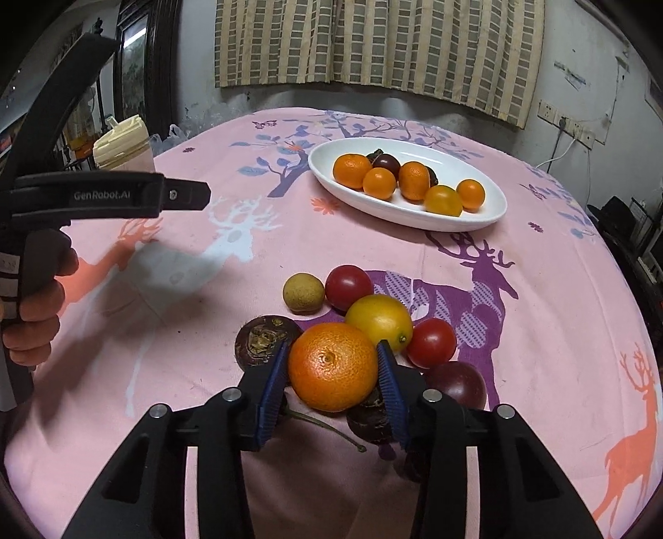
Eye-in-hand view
Query: Estimate the distance from the camera to the big orange seen at column 334, row 367.
Result: The big orange seen at column 334, row 367 appears at a camera distance of 10.4cm.
Query: Compute the depth of pixel column 192, row 291 in camera coordinates.
Result: Pixel column 192, row 291 is at a depth of 17.5cm.
Query: Less than 10cm between the lens and the yellow fruit seen at column 379, row 317? (yes/no)
Result: No
Query: How long would a straight line from the yellow fruit seen at column 379, row 317 to pixel column 509, row 136 be?
Result: The actual distance between the yellow fruit seen at column 379, row 317 and pixel column 509, row 136 is close to 116.1cm.
Query: Need depth of pixel column 285, row 197 from the camera.
Result: Measured from the camera, pixel column 285, row 197 is 26.9cm away.
